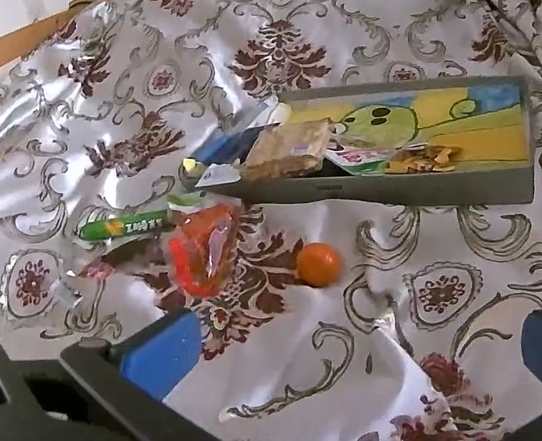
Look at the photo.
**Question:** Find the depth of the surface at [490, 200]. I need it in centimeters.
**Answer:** 39.8

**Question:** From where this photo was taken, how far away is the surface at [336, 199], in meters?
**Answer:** 0.457

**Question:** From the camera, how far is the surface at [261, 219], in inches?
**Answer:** 18.5

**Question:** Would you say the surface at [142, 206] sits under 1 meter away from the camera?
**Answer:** Yes

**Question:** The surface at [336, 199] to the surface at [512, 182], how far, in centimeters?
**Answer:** 15.8

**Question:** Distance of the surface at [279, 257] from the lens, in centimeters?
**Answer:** 43.1

